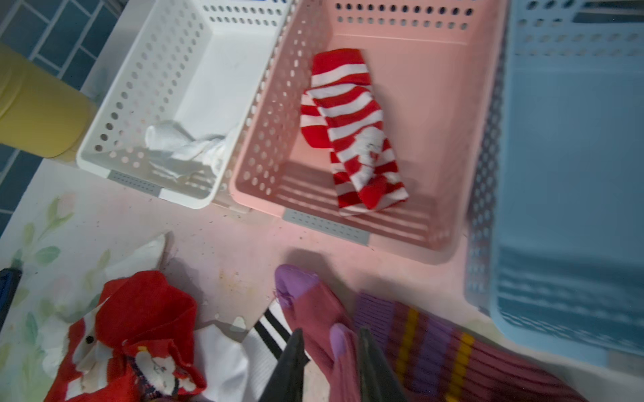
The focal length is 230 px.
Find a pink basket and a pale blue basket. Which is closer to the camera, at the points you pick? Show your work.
Pink basket: at (428, 44), depth: about 31.2 cm
Pale blue basket: at (555, 260), depth: about 22.8 cm
Compare the depths: 22.8 < 31.2
Closer: pale blue basket
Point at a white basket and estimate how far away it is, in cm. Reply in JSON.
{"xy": [191, 73], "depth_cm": 36.5}
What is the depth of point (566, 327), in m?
0.214
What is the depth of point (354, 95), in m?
0.271
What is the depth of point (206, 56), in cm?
37.7
